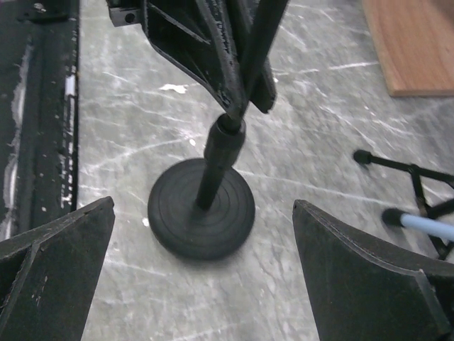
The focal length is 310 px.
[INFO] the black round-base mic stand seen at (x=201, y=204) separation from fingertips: 16 centimeters
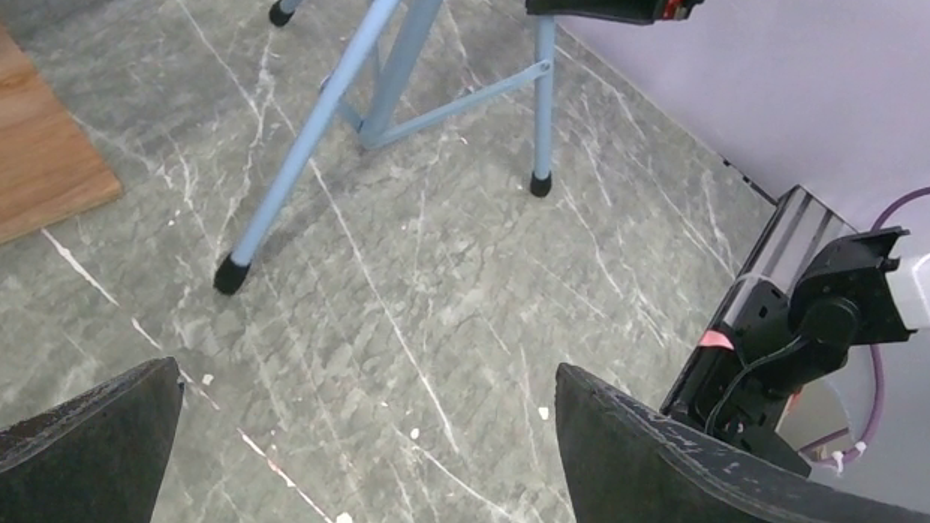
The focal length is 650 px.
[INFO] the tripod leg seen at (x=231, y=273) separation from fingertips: 31 centimeters
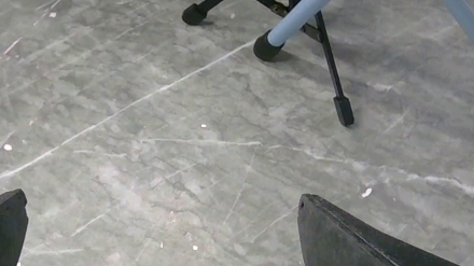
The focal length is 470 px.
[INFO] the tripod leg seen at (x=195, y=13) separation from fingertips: 28 centimeters
